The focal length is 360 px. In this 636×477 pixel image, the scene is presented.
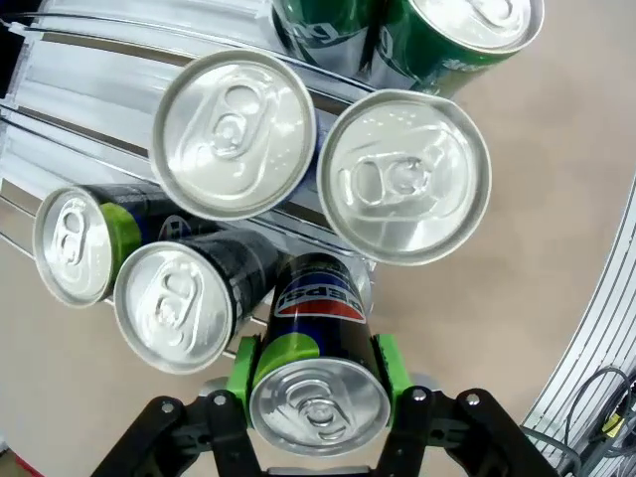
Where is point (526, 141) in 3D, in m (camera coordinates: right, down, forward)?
(0.154, -0.074, 0.230)

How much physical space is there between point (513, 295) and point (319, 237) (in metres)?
0.160

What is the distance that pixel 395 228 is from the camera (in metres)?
0.101

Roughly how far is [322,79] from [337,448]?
20.2 centimetres

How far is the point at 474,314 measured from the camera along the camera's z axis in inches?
10.03

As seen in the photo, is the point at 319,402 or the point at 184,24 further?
the point at 184,24

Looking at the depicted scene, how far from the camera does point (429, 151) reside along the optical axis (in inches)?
3.85

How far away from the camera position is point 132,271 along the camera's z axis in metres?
0.124

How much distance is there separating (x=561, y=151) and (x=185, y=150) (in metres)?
0.267

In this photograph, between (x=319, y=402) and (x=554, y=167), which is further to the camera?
(x=554, y=167)

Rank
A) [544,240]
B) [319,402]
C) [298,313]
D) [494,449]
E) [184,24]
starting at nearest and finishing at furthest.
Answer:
[494,449], [319,402], [298,313], [184,24], [544,240]

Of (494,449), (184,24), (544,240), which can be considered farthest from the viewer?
(544,240)

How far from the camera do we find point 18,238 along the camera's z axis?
0.258 meters

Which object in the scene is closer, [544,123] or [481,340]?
[544,123]

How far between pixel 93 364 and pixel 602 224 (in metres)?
0.476

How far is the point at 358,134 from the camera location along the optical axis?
9.7cm

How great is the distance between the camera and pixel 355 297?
166 mm

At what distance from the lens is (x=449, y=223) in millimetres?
102

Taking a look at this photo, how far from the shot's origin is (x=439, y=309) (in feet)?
0.836

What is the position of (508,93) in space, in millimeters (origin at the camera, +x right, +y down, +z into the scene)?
(139, -109, 224)

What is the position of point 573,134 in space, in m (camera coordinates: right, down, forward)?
(0.203, -0.085, 0.226)

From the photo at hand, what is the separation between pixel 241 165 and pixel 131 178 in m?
0.184

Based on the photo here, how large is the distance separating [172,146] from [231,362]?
20.7 centimetres
